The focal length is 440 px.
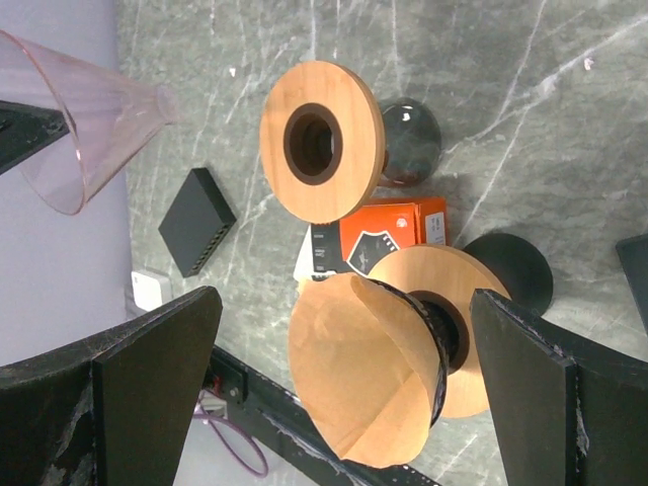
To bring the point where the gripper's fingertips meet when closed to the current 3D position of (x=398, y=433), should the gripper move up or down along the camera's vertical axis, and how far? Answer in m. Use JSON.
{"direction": "down", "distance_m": 0.083}

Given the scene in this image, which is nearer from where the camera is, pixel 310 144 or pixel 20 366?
pixel 20 366

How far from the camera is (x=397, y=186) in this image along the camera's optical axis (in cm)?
44.0

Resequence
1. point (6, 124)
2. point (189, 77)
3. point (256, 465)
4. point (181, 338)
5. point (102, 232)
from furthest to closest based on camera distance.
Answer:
point (102, 232), point (256, 465), point (189, 77), point (6, 124), point (181, 338)

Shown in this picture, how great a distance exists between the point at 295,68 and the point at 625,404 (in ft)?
1.053

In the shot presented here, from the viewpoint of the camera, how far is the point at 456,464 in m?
0.471

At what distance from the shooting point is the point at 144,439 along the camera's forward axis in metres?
0.103

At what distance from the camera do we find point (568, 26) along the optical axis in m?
0.324

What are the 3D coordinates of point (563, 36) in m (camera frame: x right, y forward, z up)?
(0.189, 0.328, 0.163)

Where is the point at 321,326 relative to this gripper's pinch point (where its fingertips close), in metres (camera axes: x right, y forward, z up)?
(-0.009, 0.130, -0.035)

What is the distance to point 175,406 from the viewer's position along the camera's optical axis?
0.119 m

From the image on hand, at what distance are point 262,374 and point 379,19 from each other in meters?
0.513

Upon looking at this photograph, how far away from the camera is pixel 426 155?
42.3 centimetres

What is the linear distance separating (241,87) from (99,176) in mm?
333

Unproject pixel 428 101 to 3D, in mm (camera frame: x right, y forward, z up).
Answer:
(101, 416, 136)

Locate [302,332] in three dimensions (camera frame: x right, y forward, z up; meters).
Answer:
(-0.013, 0.281, -0.057)

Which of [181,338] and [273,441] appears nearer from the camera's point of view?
[181,338]

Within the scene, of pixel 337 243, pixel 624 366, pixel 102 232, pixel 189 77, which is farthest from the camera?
pixel 102 232

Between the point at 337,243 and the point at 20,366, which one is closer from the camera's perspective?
the point at 20,366

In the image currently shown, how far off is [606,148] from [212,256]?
1.854 feet

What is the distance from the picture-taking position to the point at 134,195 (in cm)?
85.5

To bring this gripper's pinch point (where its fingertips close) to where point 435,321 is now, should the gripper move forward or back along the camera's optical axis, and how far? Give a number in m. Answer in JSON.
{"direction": "forward", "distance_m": 0.115}

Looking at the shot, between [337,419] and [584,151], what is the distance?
27.7cm

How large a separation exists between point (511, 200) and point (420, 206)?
0.269ft

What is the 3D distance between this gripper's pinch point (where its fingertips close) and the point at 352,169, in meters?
0.179

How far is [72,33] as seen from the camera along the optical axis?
762 mm

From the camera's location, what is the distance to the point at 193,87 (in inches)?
26.23
